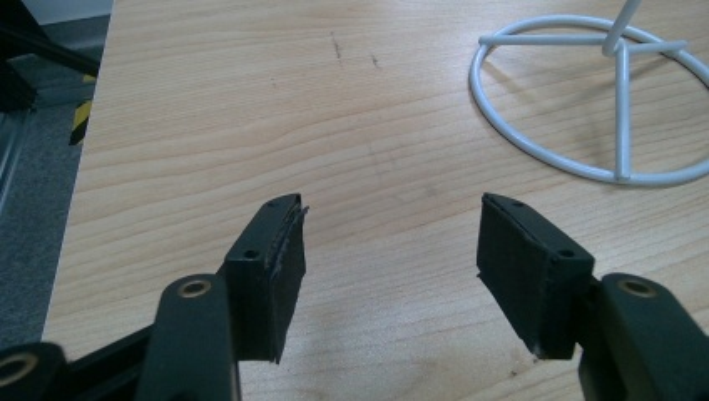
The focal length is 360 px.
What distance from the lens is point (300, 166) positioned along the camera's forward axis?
0.594 ft

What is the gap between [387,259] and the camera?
152mm

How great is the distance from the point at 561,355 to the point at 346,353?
0.08m

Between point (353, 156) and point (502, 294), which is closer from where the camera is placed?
point (502, 294)

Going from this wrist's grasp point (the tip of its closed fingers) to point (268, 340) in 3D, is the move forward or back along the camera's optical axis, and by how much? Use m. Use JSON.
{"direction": "back", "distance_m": 0.041}

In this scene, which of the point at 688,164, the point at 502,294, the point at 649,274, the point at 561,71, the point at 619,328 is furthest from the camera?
the point at 561,71

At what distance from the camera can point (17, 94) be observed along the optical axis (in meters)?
1.16

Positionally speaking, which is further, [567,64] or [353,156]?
[567,64]

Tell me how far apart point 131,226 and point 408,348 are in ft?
0.43

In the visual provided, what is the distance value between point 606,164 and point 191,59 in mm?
246

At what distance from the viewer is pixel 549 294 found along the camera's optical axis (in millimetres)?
73

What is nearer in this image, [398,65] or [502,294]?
[502,294]

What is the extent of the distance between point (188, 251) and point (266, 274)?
0.10 meters

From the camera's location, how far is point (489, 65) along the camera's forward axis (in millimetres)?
219

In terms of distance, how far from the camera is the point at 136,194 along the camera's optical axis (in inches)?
6.86

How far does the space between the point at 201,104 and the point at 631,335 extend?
0.21 metres

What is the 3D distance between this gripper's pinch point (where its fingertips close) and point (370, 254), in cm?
4.3

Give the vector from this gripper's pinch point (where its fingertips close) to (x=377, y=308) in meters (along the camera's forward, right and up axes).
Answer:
(0.027, -0.001, -0.034)

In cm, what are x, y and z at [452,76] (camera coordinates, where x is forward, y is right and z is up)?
(21.5, 5.8, 7.4)

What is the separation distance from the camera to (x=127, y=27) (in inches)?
10.03

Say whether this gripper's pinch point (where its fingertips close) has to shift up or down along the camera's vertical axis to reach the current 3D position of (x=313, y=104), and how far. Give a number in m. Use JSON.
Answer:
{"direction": "up", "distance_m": 0.062}

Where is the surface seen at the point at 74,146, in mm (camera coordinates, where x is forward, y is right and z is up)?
(1114, -868, 169)

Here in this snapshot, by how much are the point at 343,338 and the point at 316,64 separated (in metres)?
0.17

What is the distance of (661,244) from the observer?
151 mm

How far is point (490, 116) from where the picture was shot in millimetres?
190

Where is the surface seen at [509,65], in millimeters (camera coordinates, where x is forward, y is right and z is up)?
(219, 94, 82)

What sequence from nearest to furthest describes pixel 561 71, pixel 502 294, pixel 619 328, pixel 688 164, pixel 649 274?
1. pixel 619 328
2. pixel 502 294
3. pixel 649 274
4. pixel 688 164
5. pixel 561 71
